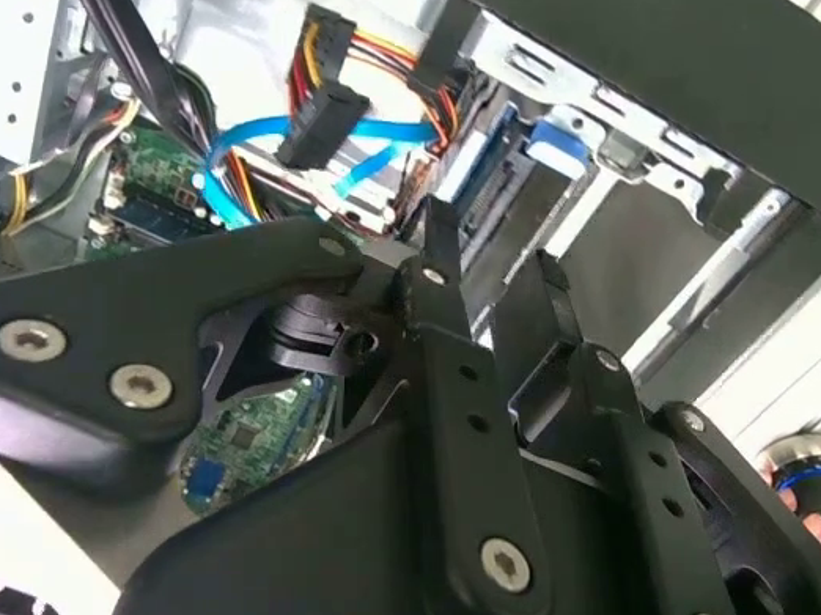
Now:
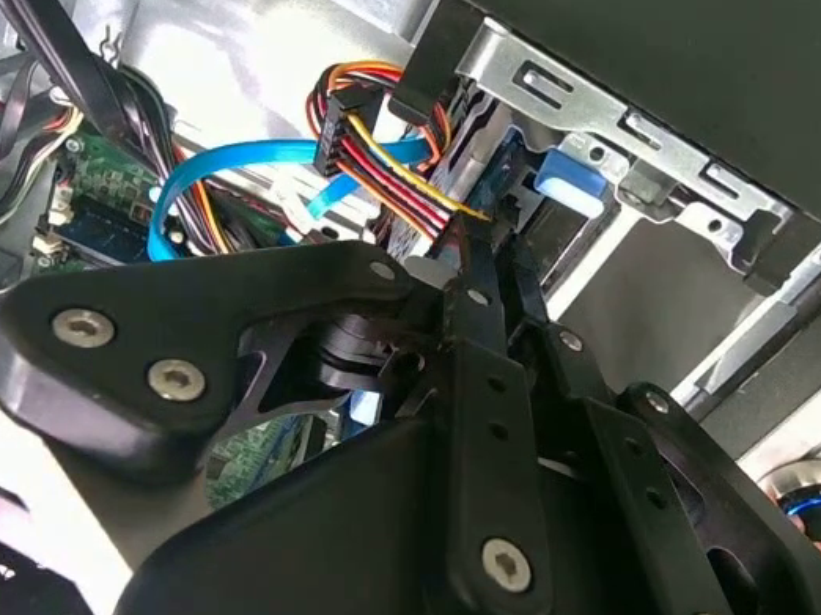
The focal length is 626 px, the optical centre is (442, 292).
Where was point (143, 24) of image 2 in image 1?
[192, 28]
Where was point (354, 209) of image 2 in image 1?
[372, 194]
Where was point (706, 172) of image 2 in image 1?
[666, 135]
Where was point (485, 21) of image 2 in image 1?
[481, 13]
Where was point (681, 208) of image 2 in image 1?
[650, 170]
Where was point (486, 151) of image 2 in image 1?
[488, 124]
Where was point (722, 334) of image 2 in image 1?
[688, 277]
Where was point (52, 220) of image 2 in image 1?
[107, 204]
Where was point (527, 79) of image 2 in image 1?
[517, 60]
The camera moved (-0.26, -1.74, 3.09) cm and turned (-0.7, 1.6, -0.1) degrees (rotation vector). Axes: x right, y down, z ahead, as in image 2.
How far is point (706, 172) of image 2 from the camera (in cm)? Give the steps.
Match in image 1: (666, 135)
Lens distortion: small
Corrected for the turn = (666, 135) rotated by (0.7, -1.6, 0.1) degrees = (647, 129)
Disparity in x = 647 - 706 = -59 px
Pixels from centre = 647 - 442 = 205 px
Depth = (focal length * move right - pixels from centre * move ahead) / disparity = (626 * (-0.26) - 205 * 3.09) / (-59) = (-162.76 - 633.45) / (-59) = -796.21 / (-59) = 13.5 cm
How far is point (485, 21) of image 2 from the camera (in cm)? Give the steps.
Match in image 1: (481, 13)
Lens distortion: small
Corrected for the turn = (481, 13) rotated by (0.7, -1.6, 0.1) degrees = (464, 4)
Disparity in x = 464 - 485 = -21 px
Pixels from centre = 464 - 442 = 22 px
Depth = (focal length * move right - pixels from centre * move ahead) / disparity = (626 * (-0.26) - 22 * 3.09) / (-21) = (-162.76 - 67.98) / (-21) = -230.74 / (-21) = 11.0 cm
